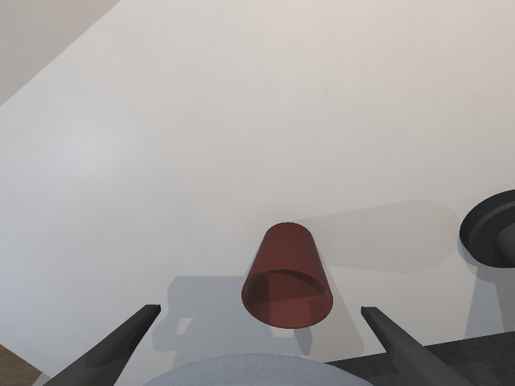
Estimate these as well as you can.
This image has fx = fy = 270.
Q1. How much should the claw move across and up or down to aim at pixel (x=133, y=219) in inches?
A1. 6.5 inches to the left and 0.2 inches up should do it.

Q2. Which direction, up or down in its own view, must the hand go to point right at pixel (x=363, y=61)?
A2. The gripper should go up.

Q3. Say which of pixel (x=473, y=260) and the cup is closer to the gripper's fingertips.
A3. That's the cup.

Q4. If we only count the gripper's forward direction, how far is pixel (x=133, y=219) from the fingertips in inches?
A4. 8.0 inches in the pointing direction.

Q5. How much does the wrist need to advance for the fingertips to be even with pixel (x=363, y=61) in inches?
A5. Around 4.0 inches forward.

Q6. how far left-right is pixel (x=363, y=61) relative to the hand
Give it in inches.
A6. 3.4 inches to the right, more or less.

